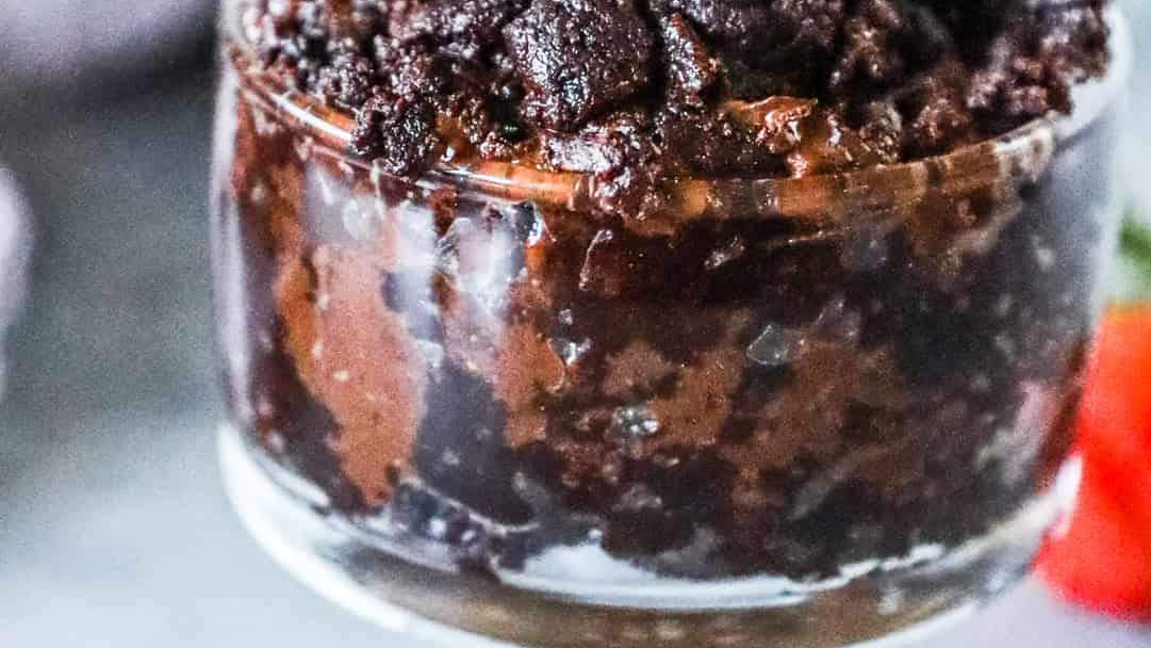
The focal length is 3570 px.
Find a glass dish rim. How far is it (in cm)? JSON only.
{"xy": [694, 189], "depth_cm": 30.9}
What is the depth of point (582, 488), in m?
0.319
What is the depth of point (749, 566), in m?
0.324
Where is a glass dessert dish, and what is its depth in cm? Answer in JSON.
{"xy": [652, 530], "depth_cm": 32.0}
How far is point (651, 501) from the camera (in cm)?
31.9
